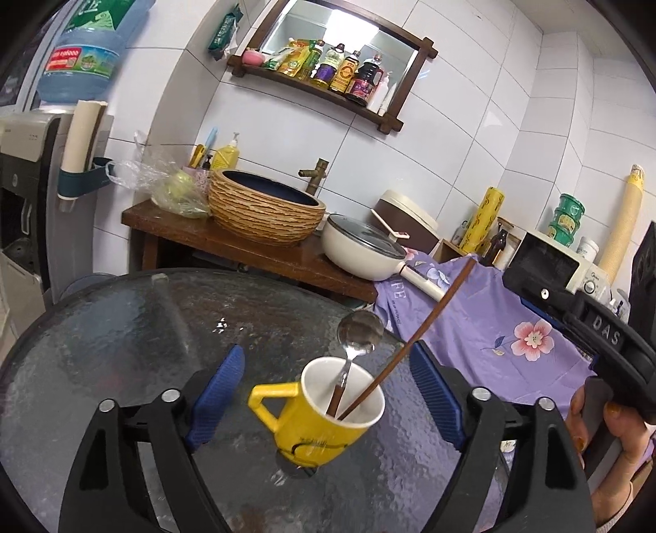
Input: Where along the depth axis is the metal spoon at (x=360, y=334), counting from the camera? Use a full sentence.
Output: Judging by eye, the metal spoon at (x=360, y=334) is 24.0 centimeters from the camera.
Input: Let me know the depth of the yellow mug at (x=320, y=415). Use a full sentence.
Output: Seen from the camera, the yellow mug at (x=320, y=415) lies at a depth of 18.2 centimeters.
Input: Find the distance between the long brown chopstick at (x=421, y=331) and the camera. Use a full sentence.
Output: The camera sees the long brown chopstick at (x=421, y=331) at a depth of 21.2 centimeters.
